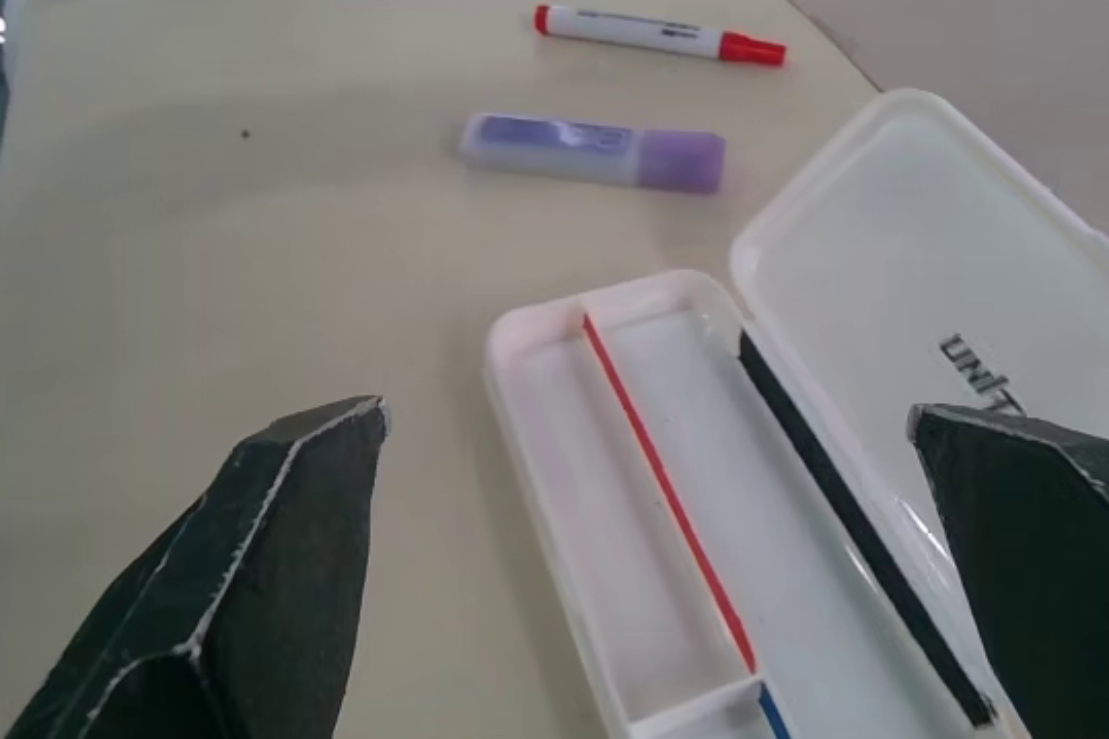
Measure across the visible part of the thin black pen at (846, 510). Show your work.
True span ≈ 12.6 cm
Opposite edges: (741, 347), (985, 723)
Apparent span = sqrt((985 - 741)^2 + (723 - 347)^2) = 448 px
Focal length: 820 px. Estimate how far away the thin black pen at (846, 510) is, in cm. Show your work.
Distance from the camera = focal length * true span / apparent span = 820 * 12.6 / 448 = 23.1 cm
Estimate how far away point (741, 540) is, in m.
0.233
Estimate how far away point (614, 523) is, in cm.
23.7
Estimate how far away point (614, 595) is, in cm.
22.3
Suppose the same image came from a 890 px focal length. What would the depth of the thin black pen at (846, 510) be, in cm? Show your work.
Distance from the camera = focal length * true span / apparent span = 890 * 12.6 / 448 = 25.0 cm
